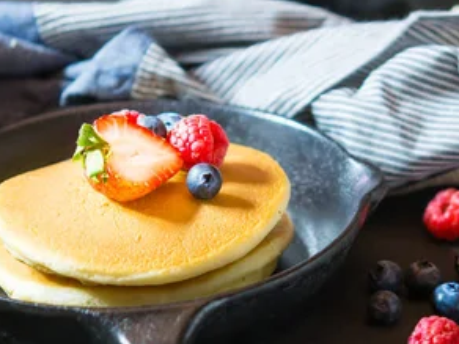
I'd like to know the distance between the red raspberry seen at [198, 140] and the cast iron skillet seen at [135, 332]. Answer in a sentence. A string stretched from the red raspberry seen at [198, 140] to the cast iron skillet seen at [135, 332] would measure 9.5 cm.
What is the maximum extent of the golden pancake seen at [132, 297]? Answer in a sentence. Judging from the image, the golden pancake seen at [132, 297] is about 9.5 cm long.
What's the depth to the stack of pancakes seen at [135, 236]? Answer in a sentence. From the lens, the stack of pancakes seen at [135, 236] is about 52.0 cm away.
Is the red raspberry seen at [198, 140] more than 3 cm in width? no
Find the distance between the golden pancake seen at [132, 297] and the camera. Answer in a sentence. The estimated depth of the golden pancake seen at [132, 297] from the camera is 51.6 cm.
